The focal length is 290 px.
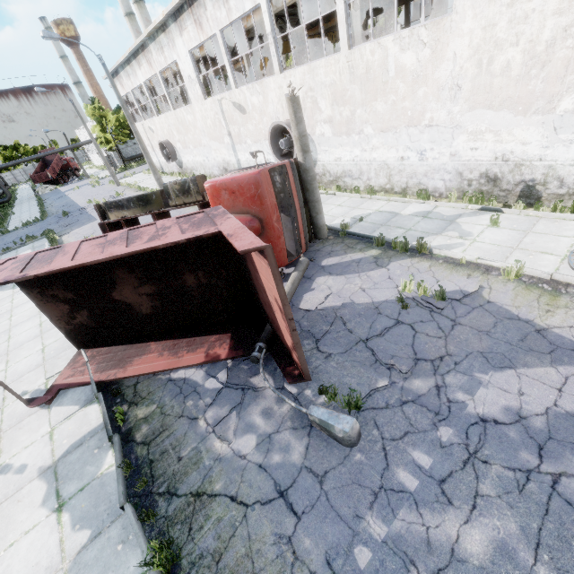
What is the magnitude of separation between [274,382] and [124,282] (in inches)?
174

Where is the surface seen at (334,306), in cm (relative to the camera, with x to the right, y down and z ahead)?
(124, 50, 739)

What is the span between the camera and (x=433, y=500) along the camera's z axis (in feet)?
12.5

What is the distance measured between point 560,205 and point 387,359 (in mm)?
7871

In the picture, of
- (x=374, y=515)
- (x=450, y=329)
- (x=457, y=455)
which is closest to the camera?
(x=374, y=515)

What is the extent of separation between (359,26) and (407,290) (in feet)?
42.4

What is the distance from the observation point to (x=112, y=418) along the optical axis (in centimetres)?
619

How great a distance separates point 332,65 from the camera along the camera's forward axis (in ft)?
37.9

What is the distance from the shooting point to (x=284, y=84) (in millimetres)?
13797

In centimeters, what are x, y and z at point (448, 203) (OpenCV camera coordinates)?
(583, -302, 1033)

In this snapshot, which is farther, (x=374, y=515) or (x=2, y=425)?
(x=2, y=425)

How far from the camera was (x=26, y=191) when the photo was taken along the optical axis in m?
58.8

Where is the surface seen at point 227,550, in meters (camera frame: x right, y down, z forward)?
(-0.81, 3.58, 3.90)

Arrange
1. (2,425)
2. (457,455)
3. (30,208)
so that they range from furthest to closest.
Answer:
(30,208)
(2,425)
(457,455)

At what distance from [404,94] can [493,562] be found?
12.2 metres

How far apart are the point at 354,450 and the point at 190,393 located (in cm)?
361

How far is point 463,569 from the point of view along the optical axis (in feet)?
10.7

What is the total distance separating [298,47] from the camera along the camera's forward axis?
21.2 metres

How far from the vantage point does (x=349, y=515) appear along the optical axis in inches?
153

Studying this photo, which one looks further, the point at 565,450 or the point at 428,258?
the point at 428,258

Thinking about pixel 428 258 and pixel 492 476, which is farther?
pixel 428 258

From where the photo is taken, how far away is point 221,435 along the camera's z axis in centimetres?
521

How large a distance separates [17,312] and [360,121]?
16185mm
